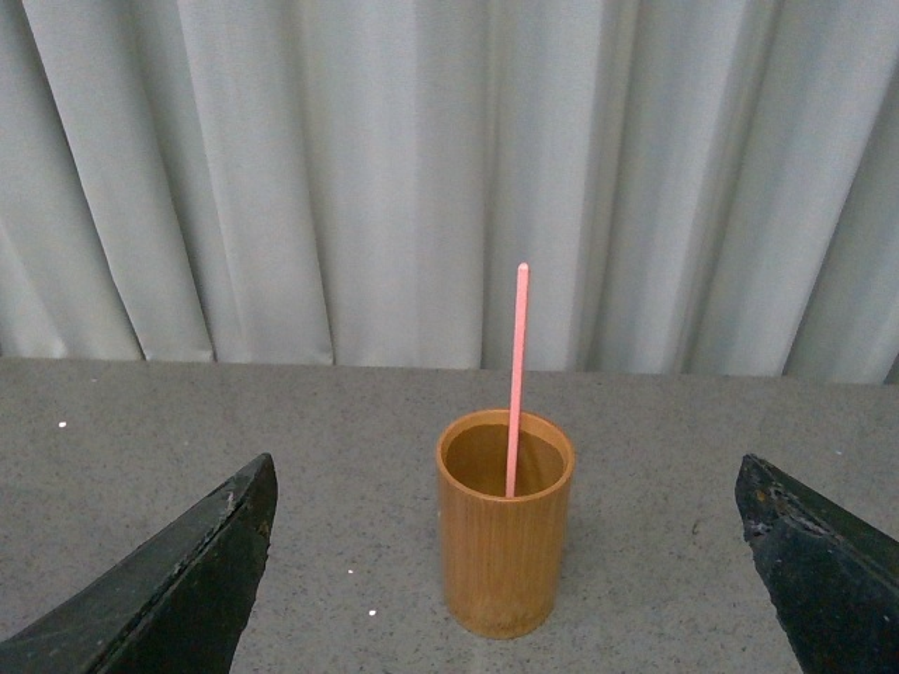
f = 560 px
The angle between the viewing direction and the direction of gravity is 60 degrees.
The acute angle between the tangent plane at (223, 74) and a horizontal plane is 90 degrees.
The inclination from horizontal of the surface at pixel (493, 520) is 88 degrees.
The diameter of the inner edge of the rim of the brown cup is 0.07m.
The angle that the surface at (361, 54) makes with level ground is 89 degrees.
